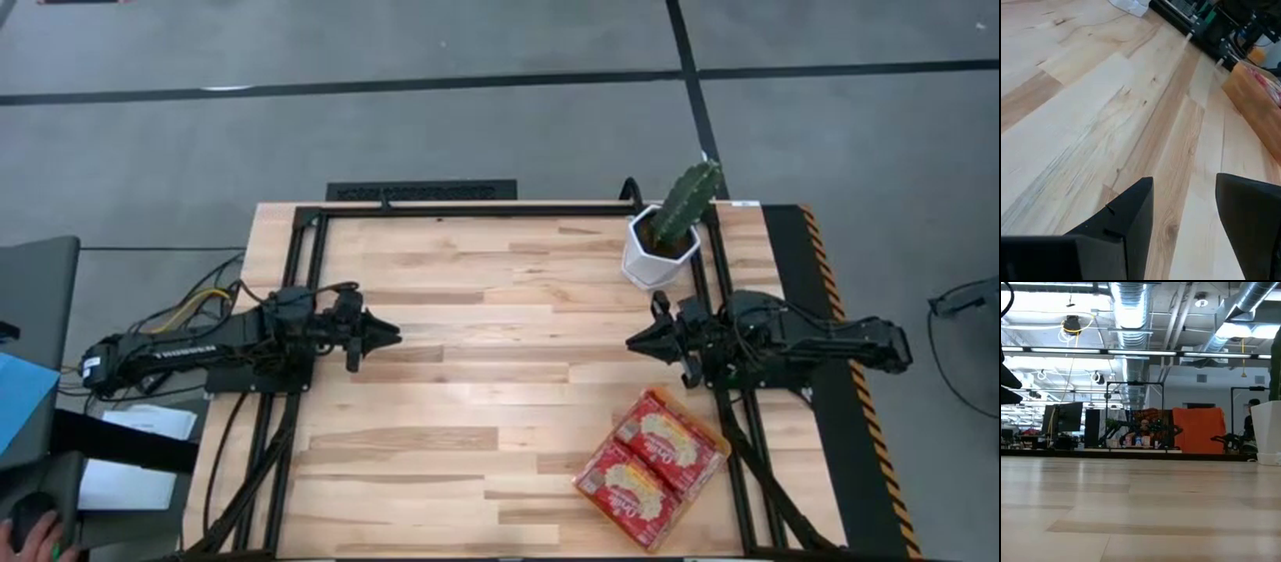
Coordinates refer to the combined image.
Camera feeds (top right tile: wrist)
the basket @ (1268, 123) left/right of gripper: Right
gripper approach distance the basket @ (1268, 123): 0.388 meters
